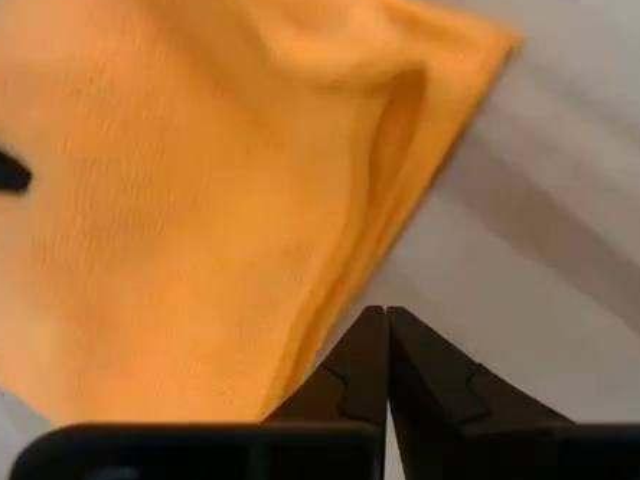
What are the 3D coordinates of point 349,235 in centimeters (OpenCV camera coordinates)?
(1.0, -0.1, 15.6)

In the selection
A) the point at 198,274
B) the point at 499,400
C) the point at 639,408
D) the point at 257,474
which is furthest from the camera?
the point at 198,274

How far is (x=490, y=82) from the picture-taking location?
0.143 meters

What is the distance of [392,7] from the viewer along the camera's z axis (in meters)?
0.149

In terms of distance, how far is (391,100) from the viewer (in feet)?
0.490

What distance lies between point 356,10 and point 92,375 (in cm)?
16.8

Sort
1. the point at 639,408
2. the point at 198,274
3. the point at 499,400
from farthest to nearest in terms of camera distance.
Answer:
the point at 198,274 > the point at 639,408 > the point at 499,400

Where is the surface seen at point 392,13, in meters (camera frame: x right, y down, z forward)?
(0.024, -0.073, 0.149)

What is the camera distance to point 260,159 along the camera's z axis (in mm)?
167

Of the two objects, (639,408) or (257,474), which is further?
(639,408)

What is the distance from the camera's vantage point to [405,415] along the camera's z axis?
0.281ft

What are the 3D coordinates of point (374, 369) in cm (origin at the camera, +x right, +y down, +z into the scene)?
(0.9, 2.0, 7.4)

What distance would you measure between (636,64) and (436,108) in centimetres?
5.7

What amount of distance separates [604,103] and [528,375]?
0.276 ft

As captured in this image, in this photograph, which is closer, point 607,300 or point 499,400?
point 499,400

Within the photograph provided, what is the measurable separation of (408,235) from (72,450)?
12.8 centimetres

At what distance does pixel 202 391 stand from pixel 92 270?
0.062 m

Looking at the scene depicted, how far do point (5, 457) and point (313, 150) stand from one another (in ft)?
0.694

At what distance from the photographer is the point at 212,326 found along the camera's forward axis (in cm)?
17.6

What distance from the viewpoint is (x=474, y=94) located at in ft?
0.467

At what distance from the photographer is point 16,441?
227 mm

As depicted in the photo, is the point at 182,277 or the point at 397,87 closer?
the point at 397,87

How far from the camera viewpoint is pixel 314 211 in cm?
16.0
